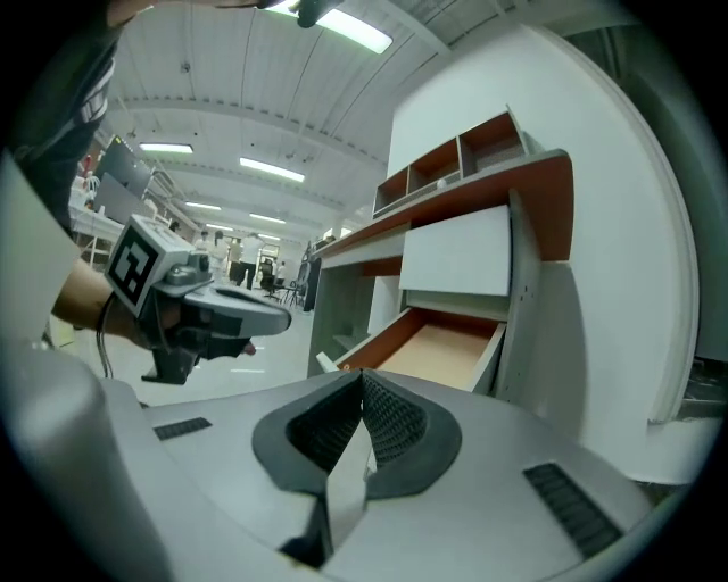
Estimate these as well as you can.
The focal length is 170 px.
Does this frame include the drawer? -> yes
Which one is deeper in the image, point (370,384) or point (344,130)? -> point (344,130)
